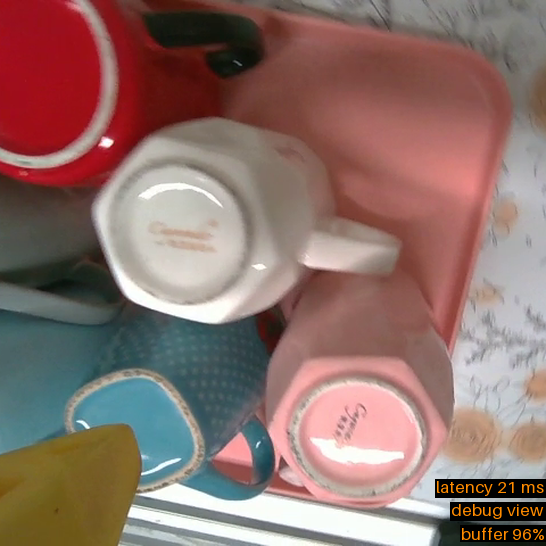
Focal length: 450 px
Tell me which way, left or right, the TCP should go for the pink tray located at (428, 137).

Right, no doubt.

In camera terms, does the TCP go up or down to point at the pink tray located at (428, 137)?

Up, in the camera frame.

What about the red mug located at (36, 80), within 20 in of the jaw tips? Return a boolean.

True

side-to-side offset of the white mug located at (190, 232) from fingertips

Approximately 1.9 in to the left.

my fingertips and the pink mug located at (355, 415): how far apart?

That's about 2.3 in.

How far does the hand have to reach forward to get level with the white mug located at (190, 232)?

Around 2.5 in forward.

